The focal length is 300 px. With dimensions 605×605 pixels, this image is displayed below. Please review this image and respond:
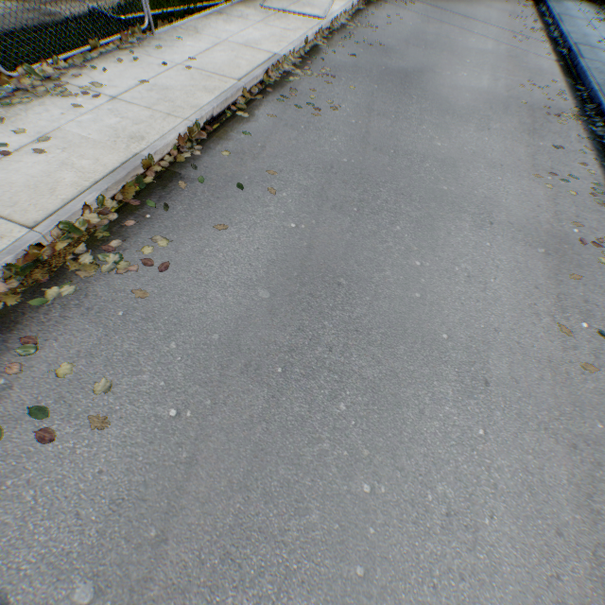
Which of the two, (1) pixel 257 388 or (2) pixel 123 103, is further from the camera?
(2) pixel 123 103

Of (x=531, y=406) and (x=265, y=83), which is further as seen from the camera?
(x=265, y=83)

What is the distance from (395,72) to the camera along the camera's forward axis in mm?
7770

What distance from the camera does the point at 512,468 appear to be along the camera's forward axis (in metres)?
2.60

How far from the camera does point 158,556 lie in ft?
6.72

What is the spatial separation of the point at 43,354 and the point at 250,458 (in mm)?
2098

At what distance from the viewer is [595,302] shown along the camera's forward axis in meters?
3.83

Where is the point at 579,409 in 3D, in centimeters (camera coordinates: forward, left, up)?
(297, -272, -105)

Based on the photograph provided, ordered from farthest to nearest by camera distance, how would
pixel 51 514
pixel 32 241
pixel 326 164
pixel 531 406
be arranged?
pixel 326 164
pixel 32 241
pixel 531 406
pixel 51 514

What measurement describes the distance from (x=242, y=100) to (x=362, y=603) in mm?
7323

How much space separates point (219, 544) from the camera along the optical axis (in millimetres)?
2115

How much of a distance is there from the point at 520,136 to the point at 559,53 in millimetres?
7833

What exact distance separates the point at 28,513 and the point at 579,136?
34.6ft

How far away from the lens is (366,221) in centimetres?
427

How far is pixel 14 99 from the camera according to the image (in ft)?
15.2

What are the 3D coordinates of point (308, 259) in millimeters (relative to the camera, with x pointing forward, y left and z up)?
(3742, -76, 532)

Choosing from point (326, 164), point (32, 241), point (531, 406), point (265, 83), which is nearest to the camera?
point (531, 406)

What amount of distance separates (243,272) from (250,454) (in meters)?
1.92

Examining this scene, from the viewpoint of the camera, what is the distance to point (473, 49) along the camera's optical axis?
9648 millimetres

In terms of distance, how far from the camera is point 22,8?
7.05 meters

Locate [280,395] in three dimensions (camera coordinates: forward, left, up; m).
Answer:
(2.75, 0.20, -0.85)

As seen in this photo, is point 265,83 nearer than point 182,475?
No

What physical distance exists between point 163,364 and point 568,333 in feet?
14.5
